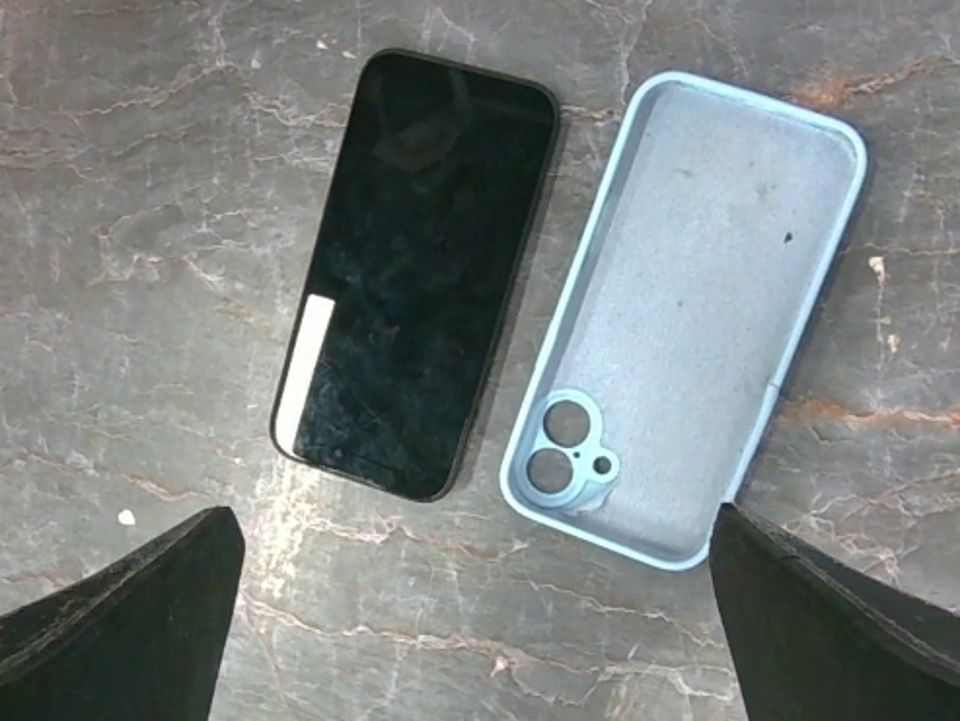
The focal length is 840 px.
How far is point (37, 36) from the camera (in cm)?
31.7
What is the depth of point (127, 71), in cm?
31.2
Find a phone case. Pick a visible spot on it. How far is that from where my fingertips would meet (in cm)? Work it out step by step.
Where the fingertips would meet: pixel (473, 528), depth ~ 14.9 cm
Phone case: pixel (738, 172), depth ~ 26.8 cm
Ahead = object depth - fingertip depth = 26.8 - 14.9 = 11.9 cm
Right of the fingertips ~ 8.3 cm
Down from the fingertips ~ -10.0 cm
Straight-line distance = sqrt(ahead**2 + right**2 + down**2) = sqrt(11.9**2 + 8.3**2 + (-10.0)**2) = 17.6 cm
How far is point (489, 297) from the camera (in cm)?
28.6
